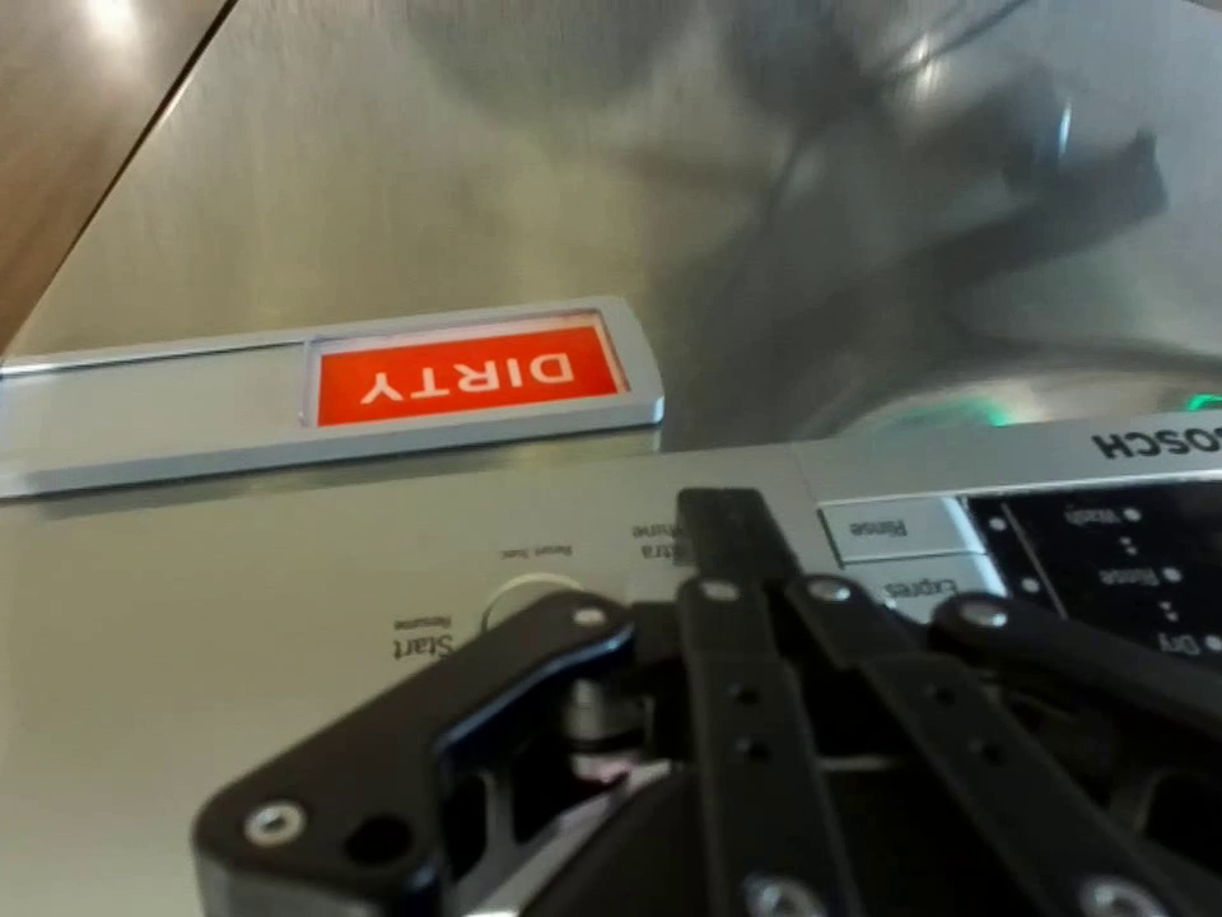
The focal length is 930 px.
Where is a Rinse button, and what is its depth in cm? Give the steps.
Pixel: (890, 530)
Opposite edges: (828, 534), (969, 522)
Size in the image = √((969 - 828)² + (534 - 522)²) = 142 px
True size ≈ 2.9 cm
Depth = focal length · true size / size in the image = 930 · 2.9 / 142 = 19.0 cm
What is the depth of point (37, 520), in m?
0.20
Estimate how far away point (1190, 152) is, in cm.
38.6
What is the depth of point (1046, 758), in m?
0.09
